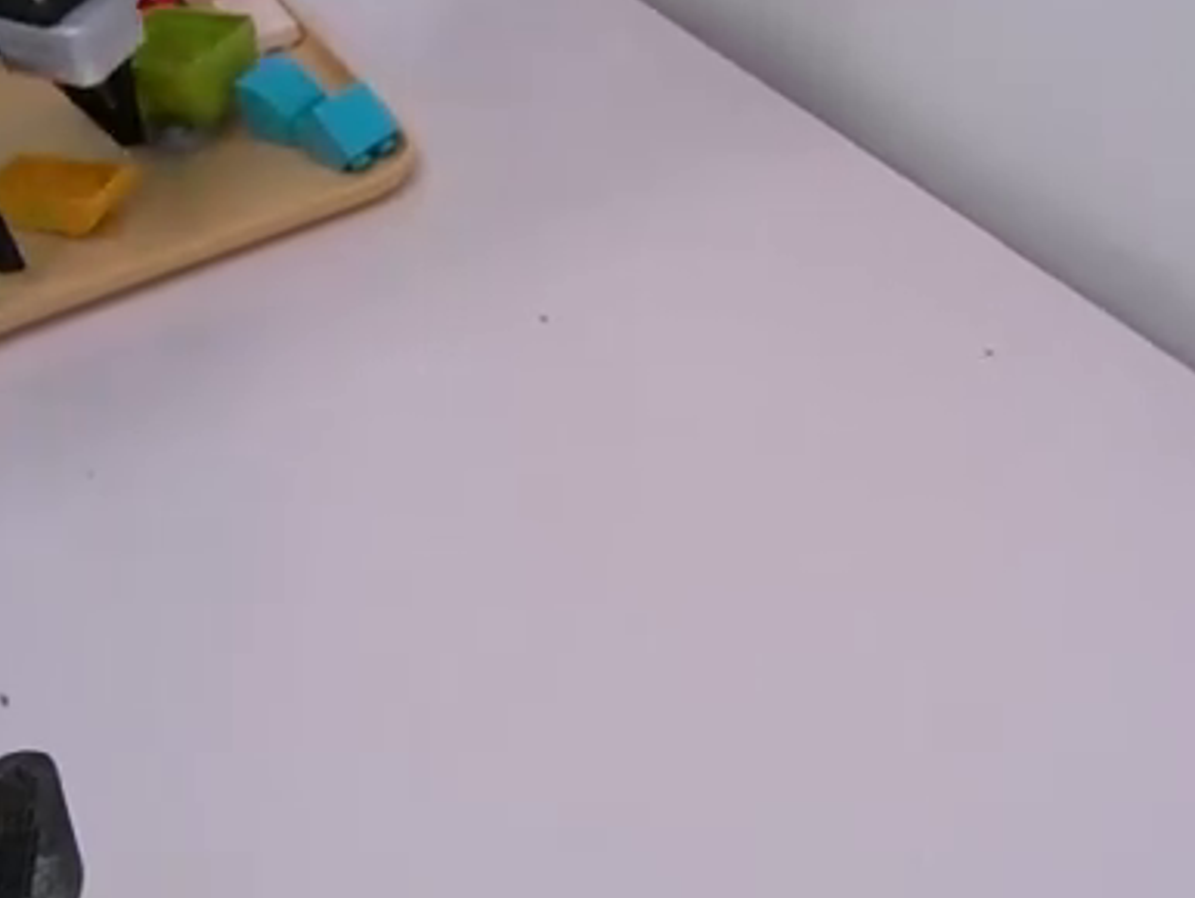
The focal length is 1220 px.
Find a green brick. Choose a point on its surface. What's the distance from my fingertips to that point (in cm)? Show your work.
Where the fingertips would meet: pixel (669, 815), depth ≈ 9.5 cm
Green brick: pixel (196, 69), depth ≈ 58.2 cm
Forward = object depth − fingertip depth = 58.2 − 9.5 = 48.7 cm
Right of the fingertips ≈ -22.4 cm
Down from the fingertips ≈ -18.0 cm
Total distance = √(forward² + right² + down²) = √(48.7² + (-22.4)² + (-18.0)²) = 56.5 cm
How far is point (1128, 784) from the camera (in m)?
0.325
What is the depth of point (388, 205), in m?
0.559
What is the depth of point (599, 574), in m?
0.391
